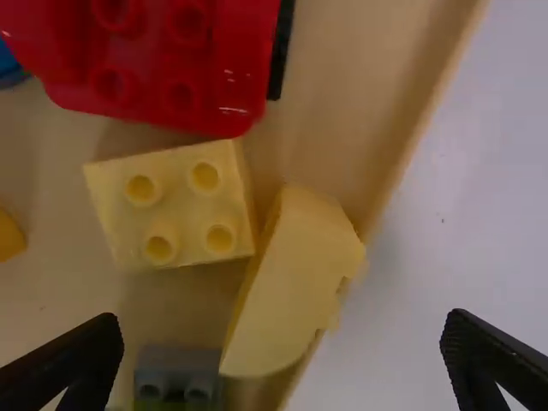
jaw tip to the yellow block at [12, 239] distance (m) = 0.093
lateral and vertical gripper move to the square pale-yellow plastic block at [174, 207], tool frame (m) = left: 0.029, then up: 0.034
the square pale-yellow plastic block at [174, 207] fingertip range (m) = 0.046
